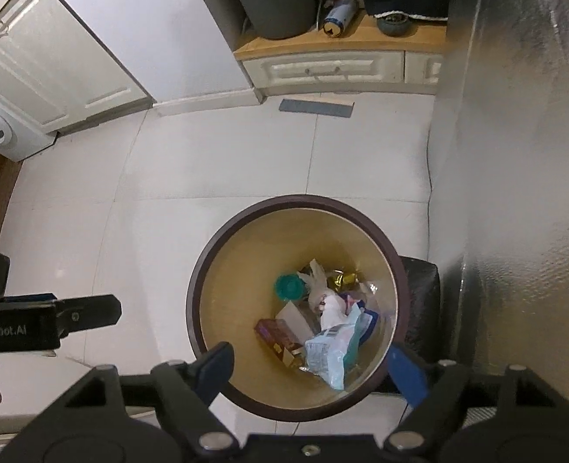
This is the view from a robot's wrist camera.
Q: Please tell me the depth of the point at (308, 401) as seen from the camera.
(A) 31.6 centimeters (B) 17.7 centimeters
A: (A)
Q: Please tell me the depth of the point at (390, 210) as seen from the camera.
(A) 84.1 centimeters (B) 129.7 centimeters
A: (A)
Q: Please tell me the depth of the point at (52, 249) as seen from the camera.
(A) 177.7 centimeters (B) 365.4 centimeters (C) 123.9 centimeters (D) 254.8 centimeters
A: (C)
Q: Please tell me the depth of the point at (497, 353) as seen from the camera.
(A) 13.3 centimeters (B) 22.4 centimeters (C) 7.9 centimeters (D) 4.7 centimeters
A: (B)
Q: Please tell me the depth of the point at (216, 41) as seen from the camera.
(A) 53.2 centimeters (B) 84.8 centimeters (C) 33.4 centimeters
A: (B)
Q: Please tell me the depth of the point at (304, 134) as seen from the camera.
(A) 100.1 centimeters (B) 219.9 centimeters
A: (A)
